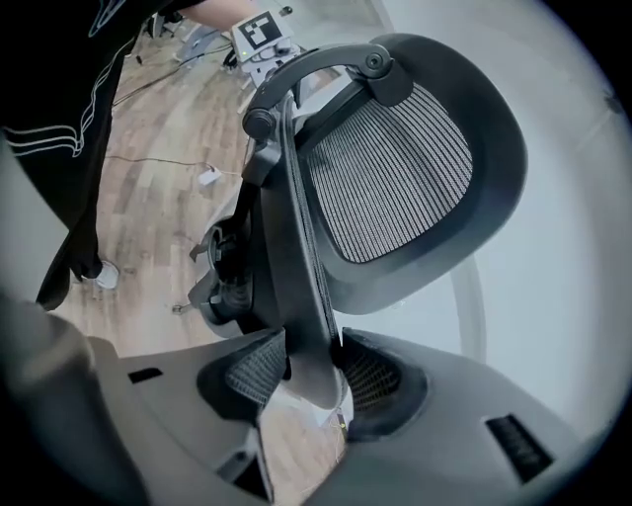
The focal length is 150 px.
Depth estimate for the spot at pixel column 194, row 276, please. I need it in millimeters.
799 millimeters
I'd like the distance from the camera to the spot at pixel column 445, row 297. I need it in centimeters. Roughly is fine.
80 centimeters
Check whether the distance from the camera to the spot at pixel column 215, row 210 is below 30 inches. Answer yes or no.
no
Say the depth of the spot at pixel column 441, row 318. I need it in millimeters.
800 millimeters
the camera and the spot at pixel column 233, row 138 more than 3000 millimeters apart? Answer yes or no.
no
